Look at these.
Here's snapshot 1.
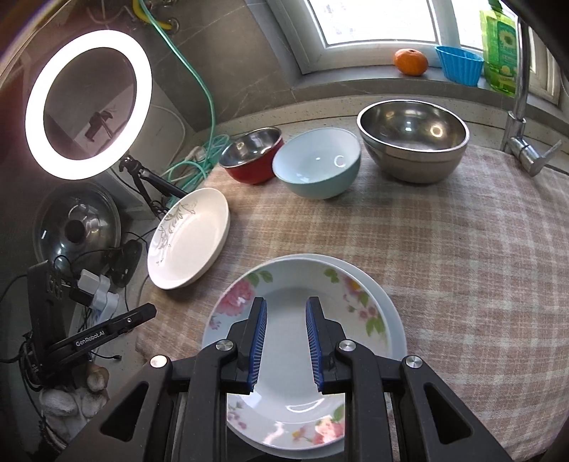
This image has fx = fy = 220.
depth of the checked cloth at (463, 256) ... 178 millimetres.
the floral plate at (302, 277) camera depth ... 204 millimetres.
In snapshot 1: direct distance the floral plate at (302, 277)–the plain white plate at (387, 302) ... 82 millimetres.
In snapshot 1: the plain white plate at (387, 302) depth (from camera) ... 163 millimetres.
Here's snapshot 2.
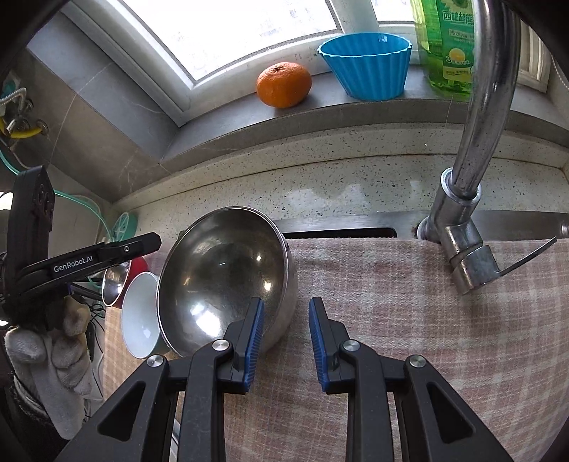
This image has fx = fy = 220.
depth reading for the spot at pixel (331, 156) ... 292 millimetres.
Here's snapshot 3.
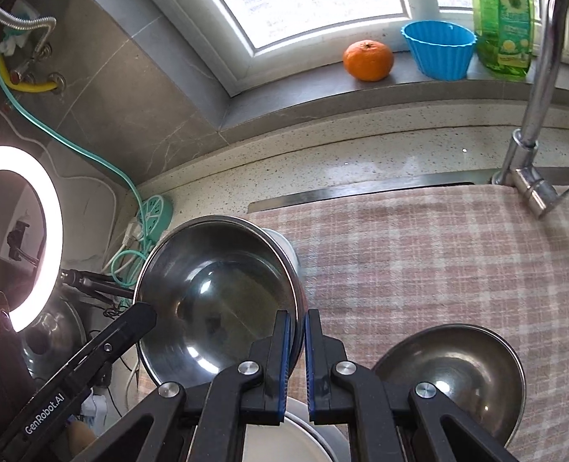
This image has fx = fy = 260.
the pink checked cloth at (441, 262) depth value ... 236 millimetres.
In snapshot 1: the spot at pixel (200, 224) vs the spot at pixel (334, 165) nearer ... The spot at pixel (334, 165).
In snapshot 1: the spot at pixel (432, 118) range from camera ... 214 millimetres.
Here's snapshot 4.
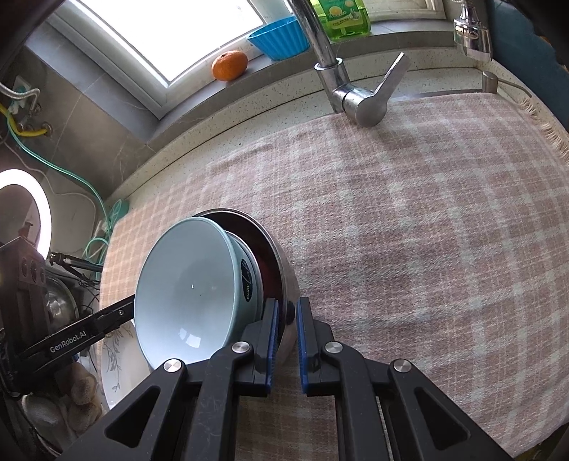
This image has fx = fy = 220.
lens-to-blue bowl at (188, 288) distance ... 143 millimetres.
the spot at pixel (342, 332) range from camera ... 156 millimetres.
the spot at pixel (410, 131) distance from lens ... 202 millimetres.
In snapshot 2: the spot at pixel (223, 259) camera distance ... 200 millimetres.
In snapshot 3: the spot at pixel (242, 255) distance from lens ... 157 millimetres.
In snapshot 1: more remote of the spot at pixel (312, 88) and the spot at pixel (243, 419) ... The spot at pixel (312, 88).
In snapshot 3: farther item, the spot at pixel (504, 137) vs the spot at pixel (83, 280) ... The spot at pixel (83, 280).
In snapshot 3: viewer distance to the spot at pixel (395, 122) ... 354 millimetres.
